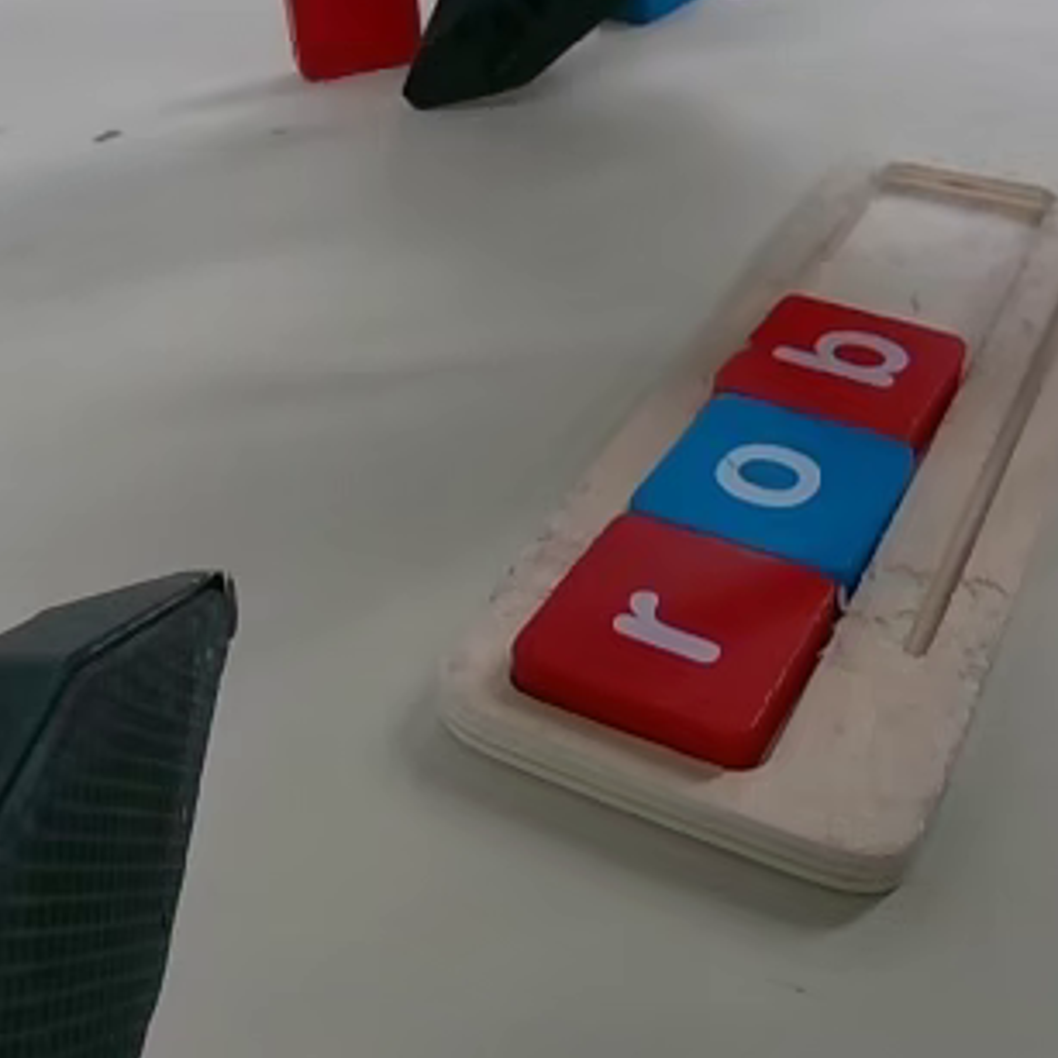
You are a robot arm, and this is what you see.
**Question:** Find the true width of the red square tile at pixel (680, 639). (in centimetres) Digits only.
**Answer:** 3.6

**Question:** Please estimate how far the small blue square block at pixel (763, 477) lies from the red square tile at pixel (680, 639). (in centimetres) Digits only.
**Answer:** 3.6

